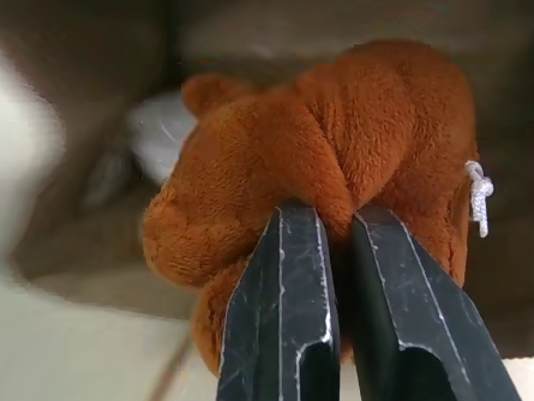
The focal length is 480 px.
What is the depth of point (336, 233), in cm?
8.6
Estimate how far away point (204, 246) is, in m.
0.105
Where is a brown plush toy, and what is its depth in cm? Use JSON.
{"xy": [375, 126], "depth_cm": 9.9}
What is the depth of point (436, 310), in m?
0.062
